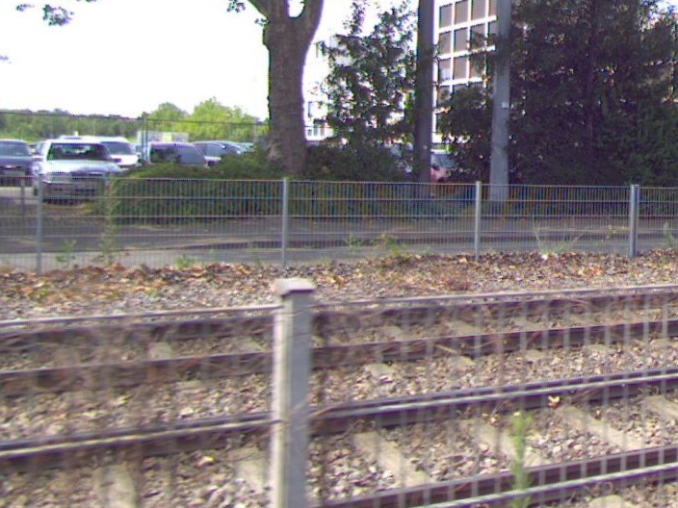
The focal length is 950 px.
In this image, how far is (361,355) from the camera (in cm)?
755

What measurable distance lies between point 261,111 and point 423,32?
4405 millimetres

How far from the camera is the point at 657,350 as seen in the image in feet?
24.7

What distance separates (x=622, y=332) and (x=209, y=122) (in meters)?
17.5

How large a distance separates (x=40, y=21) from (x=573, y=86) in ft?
40.5

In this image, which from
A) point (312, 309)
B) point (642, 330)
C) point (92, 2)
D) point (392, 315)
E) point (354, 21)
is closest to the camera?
point (642, 330)

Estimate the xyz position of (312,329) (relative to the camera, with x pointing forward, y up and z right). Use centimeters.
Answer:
(895, -66, -20)

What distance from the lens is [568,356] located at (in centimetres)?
772

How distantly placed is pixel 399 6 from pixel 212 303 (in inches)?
560

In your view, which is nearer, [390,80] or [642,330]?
[642,330]

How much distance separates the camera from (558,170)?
23.6 meters

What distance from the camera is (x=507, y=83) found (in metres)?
24.6

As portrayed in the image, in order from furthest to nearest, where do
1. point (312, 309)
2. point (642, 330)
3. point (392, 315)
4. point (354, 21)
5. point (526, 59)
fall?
point (526, 59) → point (354, 21) → point (312, 309) → point (392, 315) → point (642, 330)

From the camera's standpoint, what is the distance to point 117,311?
1002 centimetres

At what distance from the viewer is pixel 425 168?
923 inches

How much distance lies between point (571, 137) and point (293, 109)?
7.09 m

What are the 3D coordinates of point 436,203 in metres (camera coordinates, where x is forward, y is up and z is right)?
(23.56, 1.18, 2.39)

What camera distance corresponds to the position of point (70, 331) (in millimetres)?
9133

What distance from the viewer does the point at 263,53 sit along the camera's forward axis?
859 inches

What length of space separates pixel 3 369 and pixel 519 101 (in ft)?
57.9

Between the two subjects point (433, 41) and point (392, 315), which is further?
point (433, 41)

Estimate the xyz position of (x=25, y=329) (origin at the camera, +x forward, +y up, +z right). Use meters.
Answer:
(9.08, -0.60, -2.57)

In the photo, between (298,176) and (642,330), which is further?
(298,176)
